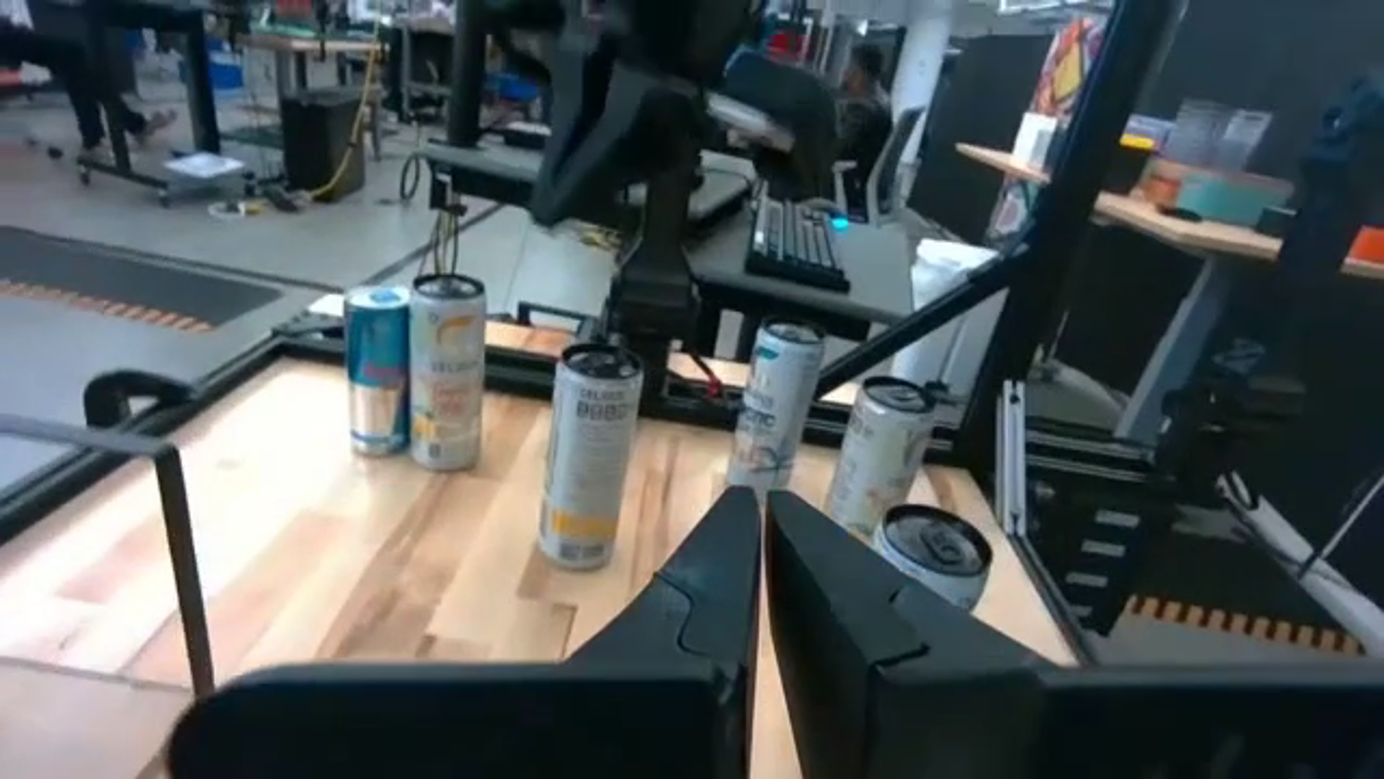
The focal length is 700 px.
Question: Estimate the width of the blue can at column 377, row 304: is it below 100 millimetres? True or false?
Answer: true

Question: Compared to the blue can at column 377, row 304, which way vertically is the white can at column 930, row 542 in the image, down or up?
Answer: down

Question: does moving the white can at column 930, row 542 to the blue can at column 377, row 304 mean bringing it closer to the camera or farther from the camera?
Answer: farther

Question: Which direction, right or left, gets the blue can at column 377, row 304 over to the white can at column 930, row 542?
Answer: right

